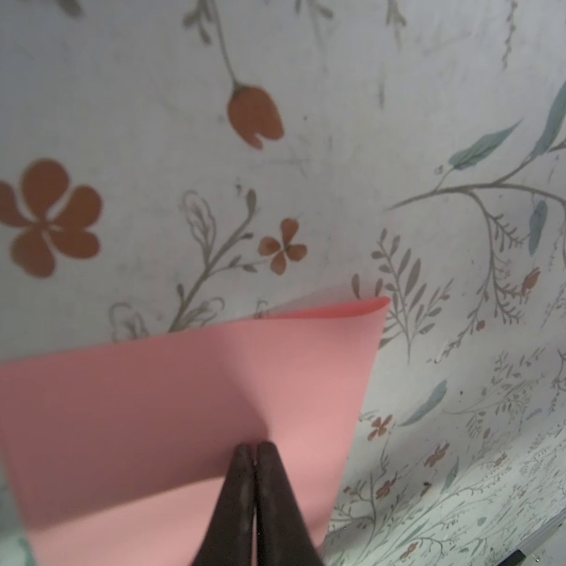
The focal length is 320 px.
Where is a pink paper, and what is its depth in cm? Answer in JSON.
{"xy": [120, 425], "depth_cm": 7.2}
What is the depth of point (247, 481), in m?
0.08
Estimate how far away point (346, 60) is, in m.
0.06
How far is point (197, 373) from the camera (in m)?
0.08
